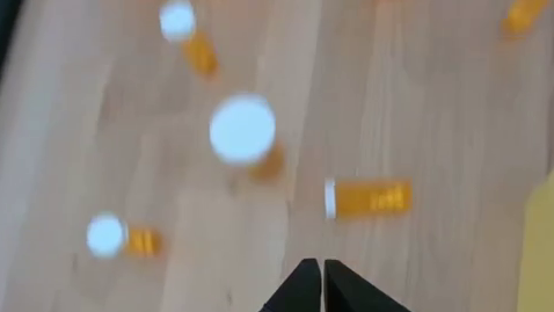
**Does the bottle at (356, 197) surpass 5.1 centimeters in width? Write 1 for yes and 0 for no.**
0

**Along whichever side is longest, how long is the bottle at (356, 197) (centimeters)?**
Best guess, 7 centimeters.

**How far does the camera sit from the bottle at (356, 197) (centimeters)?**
29 centimeters or so.

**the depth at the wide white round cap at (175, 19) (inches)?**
Somewhere near 11 inches.

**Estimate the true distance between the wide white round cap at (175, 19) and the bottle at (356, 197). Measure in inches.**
roughly 7 inches

